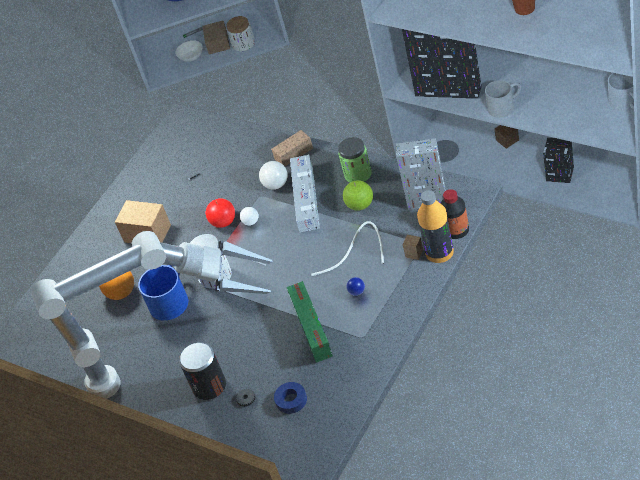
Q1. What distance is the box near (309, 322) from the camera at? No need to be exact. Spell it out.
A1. two hundred eighty-seven centimetres

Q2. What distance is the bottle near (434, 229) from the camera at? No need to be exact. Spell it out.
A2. two hundred eighty-nine centimetres

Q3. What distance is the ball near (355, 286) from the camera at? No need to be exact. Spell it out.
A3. two hundred ninety-three centimetres

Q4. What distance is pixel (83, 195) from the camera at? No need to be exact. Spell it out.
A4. four hundred sixty-three centimetres

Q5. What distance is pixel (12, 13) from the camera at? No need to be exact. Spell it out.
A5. five hundred thirty-nine centimetres

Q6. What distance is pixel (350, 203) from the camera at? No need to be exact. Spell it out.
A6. three hundred nine centimetres

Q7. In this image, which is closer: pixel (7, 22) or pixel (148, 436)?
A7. pixel (148, 436)

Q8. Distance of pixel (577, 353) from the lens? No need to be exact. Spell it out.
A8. three hundred eighty-one centimetres

